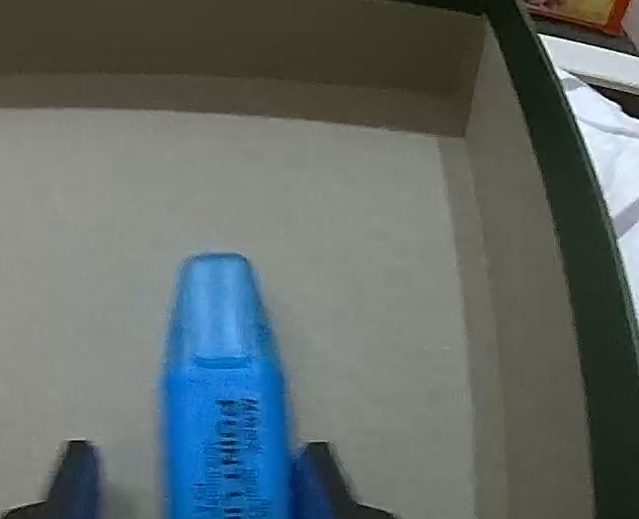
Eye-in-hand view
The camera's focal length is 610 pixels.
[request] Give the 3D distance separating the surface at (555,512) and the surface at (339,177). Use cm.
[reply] 11 centimeters
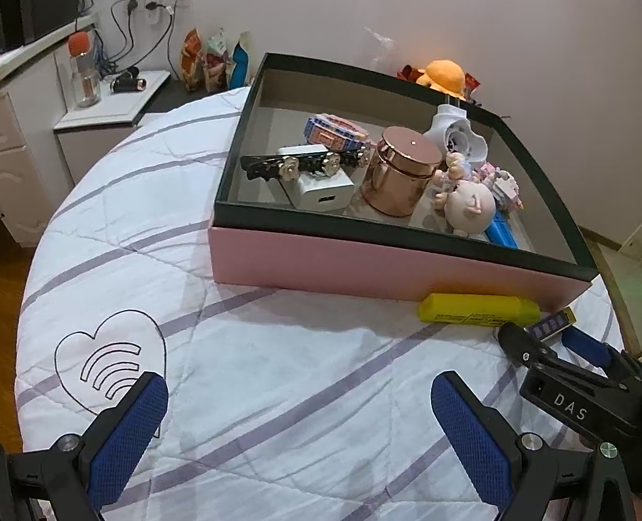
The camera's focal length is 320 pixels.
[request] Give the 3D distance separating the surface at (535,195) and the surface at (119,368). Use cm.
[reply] 37 centimeters
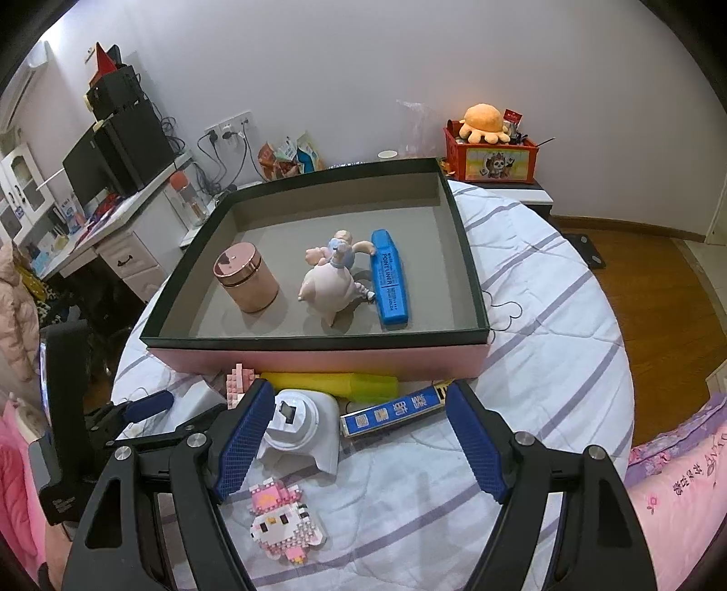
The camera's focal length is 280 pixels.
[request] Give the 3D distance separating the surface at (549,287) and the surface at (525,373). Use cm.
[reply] 9 centimeters
